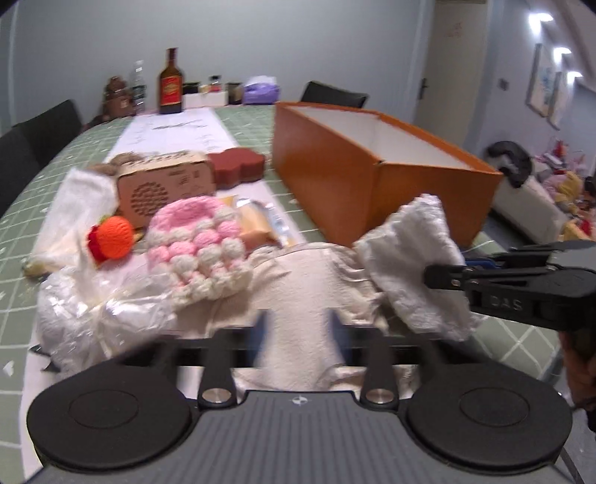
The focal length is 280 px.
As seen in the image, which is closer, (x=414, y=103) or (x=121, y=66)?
(x=121, y=66)

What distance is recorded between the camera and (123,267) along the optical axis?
235 millimetres

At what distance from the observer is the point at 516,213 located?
188.2 centimetres

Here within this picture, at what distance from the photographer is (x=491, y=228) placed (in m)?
2.015

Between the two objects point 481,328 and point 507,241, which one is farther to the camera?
point 507,241

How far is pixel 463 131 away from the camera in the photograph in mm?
2025

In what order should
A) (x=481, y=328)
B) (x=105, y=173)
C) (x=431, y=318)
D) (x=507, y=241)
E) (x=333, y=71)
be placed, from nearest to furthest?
(x=431, y=318)
(x=481, y=328)
(x=105, y=173)
(x=333, y=71)
(x=507, y=241)

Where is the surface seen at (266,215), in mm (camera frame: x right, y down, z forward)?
(-34, -35, 286)

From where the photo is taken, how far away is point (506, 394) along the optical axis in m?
0.048

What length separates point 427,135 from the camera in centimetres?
38.4

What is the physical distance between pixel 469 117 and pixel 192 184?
8.357 ft

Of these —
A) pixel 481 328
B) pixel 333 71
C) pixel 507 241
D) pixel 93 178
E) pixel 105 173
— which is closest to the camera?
pixel 481 328

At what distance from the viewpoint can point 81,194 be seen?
0.827 ft

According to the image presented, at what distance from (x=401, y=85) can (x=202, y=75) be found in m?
1.072

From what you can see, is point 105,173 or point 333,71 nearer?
point 105,173

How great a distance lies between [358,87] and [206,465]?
151.3 centimetres

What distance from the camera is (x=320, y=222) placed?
31.9 centimetres

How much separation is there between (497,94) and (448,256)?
2585 millimetres

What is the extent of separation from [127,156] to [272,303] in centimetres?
32.1

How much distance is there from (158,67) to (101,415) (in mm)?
1205

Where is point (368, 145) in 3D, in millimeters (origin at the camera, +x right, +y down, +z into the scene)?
(138, -208, 519)

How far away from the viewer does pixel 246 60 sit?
95.9 centimetres

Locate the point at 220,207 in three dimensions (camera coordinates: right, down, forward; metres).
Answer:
(-0.066, -0.034, 0.224)
